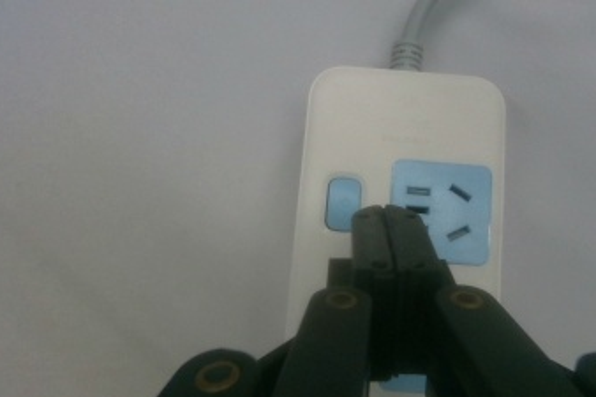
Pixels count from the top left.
If the blue switch button at (344,187) marks the destination, how far should the power strip at (404,145) travel left/right, up/down and forward/back as the camera sees it? (Unit: mm) Use signs: + is left and down and forward.
Answer: (21, 15, -2)
The blue switch button narrower than 30 mm?
Answer: yes
